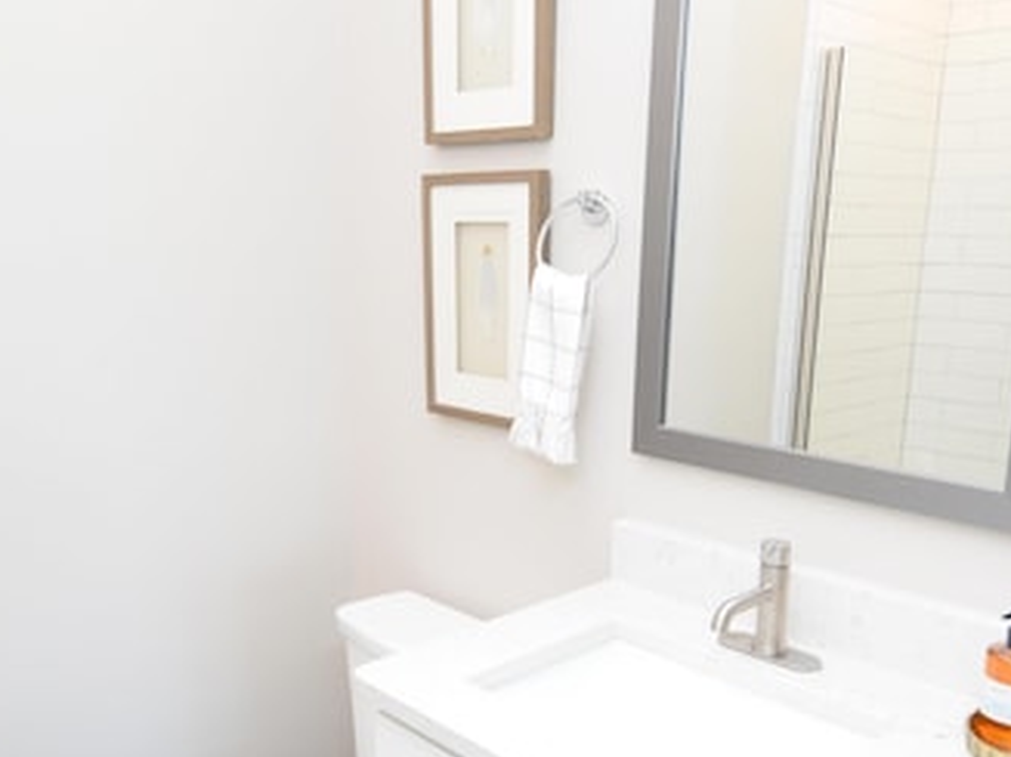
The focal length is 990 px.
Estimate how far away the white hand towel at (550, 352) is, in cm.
161.4
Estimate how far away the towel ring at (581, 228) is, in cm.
158.7
